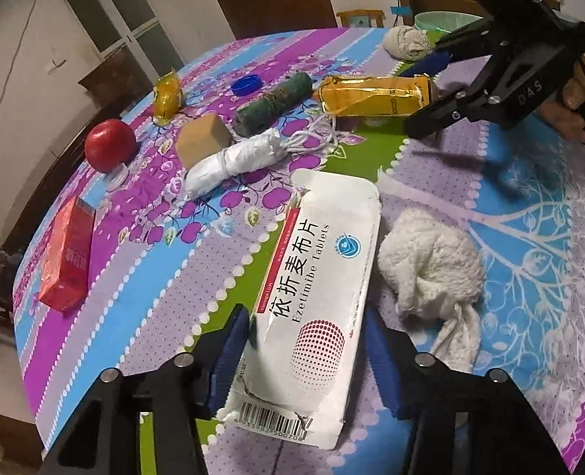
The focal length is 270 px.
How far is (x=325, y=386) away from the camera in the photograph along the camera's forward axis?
98 millimetres

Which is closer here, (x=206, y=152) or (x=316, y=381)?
(x=316, y=381)

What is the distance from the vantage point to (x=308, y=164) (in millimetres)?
185

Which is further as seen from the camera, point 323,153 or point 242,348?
point 323,153

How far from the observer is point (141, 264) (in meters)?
0.187

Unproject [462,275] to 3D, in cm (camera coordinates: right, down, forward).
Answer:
(6.9, 1.5, 9.2)

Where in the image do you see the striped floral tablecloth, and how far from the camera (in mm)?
(131, 257), 197 mm

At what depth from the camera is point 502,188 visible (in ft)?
0.419

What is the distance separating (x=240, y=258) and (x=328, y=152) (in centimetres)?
9.9

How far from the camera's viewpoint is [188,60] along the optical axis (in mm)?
1889

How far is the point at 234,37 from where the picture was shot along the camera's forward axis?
1611 millimetres

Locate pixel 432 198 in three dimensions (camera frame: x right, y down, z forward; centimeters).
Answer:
(8.3, -2.4, 14.1)

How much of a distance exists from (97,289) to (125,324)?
65mm

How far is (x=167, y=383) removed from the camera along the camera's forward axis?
0.205ft

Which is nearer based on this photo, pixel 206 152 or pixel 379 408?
pixel 379 408

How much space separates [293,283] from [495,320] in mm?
102

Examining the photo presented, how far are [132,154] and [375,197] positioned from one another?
32.8 centimetres

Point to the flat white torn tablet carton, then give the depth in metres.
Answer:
(312, 301), 0.114 metres

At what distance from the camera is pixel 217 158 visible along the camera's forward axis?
194mm
